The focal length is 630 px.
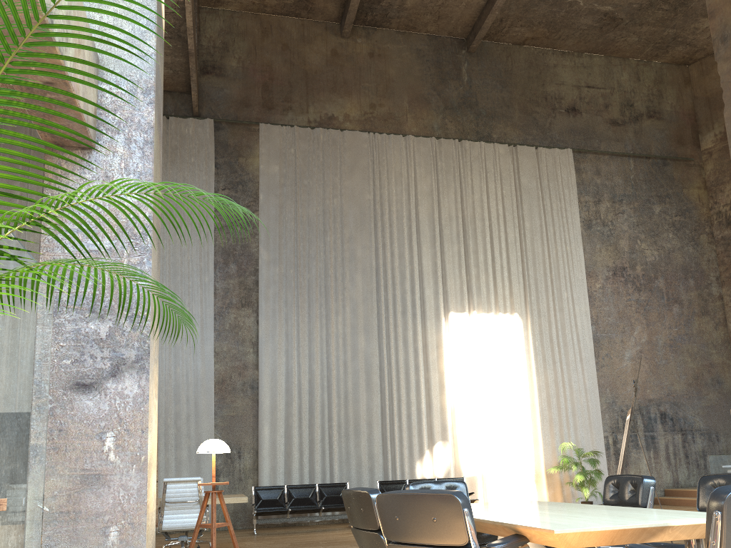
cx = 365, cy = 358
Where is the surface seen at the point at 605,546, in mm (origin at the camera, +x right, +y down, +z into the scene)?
(1690, 1328, 4428)

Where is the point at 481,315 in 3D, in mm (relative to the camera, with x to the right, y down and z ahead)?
(2623, -974, 14188)

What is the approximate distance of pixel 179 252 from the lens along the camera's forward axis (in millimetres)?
12893

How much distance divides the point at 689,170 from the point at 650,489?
14781 millimetres

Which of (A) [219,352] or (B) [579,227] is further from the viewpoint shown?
(B) [579,227]

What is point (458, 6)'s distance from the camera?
14.6 m

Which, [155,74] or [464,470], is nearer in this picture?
[155,74]

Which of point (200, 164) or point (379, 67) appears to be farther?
point (379, 67)

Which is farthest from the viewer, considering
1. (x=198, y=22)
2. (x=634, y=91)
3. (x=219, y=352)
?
(x=634, y=91)

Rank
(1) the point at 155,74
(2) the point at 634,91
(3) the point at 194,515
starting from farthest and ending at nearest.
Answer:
(2) the point at 634,91
(3) the point at 194,515
(1) the point at 155,74

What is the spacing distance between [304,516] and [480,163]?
9048 millimetres

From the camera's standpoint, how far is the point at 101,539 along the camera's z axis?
3.98m

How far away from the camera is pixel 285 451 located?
12.7 metres

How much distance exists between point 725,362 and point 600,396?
3681 mm

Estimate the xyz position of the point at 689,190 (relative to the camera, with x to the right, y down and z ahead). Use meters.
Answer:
(8.44, -4.38, 16.36)

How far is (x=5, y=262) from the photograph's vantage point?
156 ft

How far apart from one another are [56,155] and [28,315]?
52.9m

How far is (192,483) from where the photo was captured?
24.0 feet

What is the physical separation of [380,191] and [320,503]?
7.04m

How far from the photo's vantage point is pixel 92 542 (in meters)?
3.96

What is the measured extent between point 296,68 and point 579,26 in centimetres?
705

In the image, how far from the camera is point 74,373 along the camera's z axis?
4124mm

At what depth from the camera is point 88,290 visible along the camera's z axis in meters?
4.24
